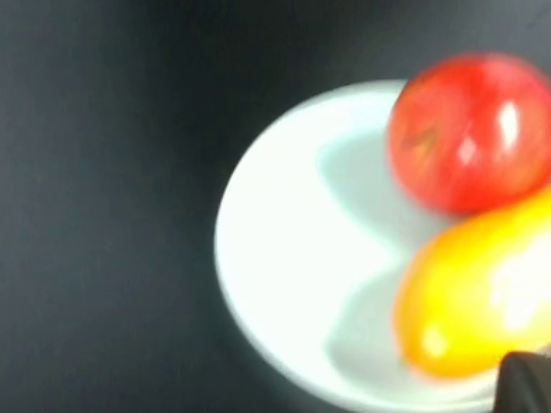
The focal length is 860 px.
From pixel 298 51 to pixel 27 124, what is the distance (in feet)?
0.514

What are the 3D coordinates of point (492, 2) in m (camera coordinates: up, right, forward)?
(0.114, 0.121, 0.498)

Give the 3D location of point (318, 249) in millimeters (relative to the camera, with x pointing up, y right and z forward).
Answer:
(-21, 21, 417)

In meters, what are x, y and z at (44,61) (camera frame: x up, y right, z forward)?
(0.084, -0.133, 0.499)

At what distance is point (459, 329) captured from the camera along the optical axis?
35.5cm

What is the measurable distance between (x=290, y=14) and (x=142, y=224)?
157mm

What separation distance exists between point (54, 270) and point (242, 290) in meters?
0.098

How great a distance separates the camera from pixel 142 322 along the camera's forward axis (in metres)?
0.408

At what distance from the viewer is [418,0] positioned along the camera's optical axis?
50.3 centimetres

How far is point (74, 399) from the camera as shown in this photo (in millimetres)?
392

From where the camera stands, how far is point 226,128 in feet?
1.529

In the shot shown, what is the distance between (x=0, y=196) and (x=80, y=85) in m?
0.080

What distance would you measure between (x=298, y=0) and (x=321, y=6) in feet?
0.047

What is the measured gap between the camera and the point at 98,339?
411 millimetres

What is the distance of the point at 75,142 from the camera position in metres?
0.468

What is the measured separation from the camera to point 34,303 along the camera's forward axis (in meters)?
0.421

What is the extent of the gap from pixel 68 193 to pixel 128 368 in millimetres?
103

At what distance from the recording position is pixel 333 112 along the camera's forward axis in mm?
453
